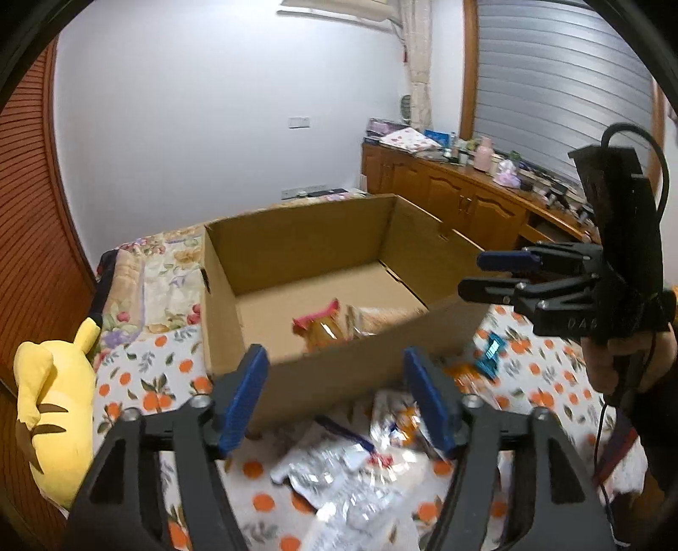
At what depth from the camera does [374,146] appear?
1.95 meters

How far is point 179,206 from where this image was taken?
5.406 feet

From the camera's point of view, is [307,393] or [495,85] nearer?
[307,393]

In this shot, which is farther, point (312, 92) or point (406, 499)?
point (312, 92)

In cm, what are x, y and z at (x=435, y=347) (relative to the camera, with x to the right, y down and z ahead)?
(10.4, 7.0, 25.4)

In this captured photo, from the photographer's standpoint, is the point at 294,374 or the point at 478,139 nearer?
the point at 294,374

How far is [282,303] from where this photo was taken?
368mm

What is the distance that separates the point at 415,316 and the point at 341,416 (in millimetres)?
134

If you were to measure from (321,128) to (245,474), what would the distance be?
2.19 metres

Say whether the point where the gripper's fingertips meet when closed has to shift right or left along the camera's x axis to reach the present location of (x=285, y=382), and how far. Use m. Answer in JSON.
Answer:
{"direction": "left", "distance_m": 0.035}

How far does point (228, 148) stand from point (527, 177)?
2060mm

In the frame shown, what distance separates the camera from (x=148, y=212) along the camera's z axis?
1536 millimetres

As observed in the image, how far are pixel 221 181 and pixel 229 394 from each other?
2.01 m

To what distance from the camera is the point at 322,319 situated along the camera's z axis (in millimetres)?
310

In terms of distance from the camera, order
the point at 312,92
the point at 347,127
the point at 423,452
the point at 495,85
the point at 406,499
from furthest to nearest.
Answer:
the point at 347,127 > the point at 312,92 > the point at 495,85 > the point at 423,452 > the point at 406,499

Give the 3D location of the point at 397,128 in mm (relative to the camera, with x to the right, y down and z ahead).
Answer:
(489, -1229, 1803)

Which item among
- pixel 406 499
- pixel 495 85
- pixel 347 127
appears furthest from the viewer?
pixel 347 127

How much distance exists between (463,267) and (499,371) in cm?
14.7

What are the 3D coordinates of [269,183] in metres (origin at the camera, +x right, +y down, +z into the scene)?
(-0.536, -0.782, 1.937)

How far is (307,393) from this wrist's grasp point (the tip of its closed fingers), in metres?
0.09

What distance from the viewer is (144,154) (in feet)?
4.21

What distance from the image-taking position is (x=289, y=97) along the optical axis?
1573mm

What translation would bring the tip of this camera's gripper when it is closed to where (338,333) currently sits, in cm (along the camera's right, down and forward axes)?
(0.2, 2.5, 16.3)

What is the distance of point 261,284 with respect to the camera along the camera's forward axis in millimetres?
386

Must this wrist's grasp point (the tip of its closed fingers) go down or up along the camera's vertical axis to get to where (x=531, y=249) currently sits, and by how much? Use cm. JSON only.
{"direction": "up", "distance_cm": 6.1}

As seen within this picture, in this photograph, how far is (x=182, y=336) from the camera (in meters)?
0.31

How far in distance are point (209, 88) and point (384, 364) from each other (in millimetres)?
1965
